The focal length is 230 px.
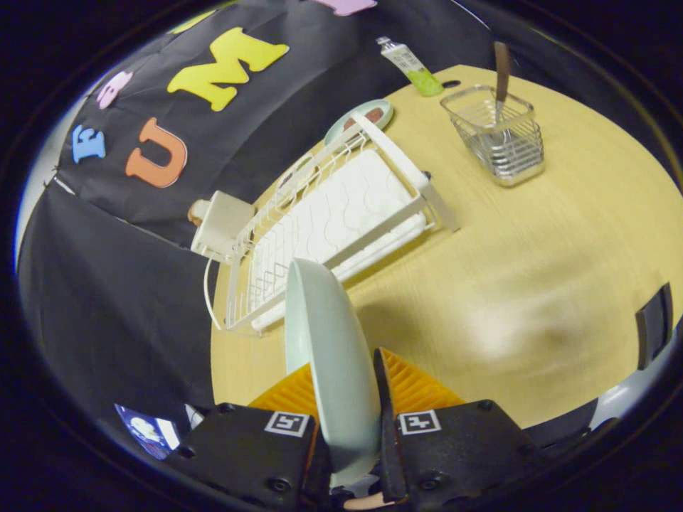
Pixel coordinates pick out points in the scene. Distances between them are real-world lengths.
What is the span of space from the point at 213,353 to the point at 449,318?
776 mm

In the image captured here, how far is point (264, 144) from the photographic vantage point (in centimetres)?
68.2

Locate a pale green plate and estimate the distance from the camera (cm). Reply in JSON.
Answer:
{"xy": [329, 340], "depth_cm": 9.7}

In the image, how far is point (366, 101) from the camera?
585 mm

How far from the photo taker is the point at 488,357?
0.146 m

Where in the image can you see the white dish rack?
(337,213)

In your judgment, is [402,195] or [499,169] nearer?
[499,169]

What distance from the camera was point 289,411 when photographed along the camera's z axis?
73 millimetres

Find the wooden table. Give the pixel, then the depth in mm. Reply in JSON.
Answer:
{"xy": [536, 285], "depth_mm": 142}

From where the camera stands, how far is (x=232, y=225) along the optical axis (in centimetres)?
59.4

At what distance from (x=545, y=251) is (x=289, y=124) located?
790 mm

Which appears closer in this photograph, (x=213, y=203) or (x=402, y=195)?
(x=402, y=195)

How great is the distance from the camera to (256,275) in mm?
479

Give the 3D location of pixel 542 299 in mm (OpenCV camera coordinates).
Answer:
(168, 42, 133)

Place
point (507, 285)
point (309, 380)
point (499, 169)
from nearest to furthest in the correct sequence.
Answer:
point (309, 380) → point (507, 285) → point (499, 169)

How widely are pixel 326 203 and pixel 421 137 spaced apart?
0.729 feet

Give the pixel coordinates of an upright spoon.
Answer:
[501,70]

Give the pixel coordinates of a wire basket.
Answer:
[496,136]

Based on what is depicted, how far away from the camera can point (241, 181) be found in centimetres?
79.1

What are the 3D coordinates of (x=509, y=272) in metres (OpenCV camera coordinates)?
(0.152, 0.016, 0.167)

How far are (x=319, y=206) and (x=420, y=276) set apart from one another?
258 millimetres

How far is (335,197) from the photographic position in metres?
0.397
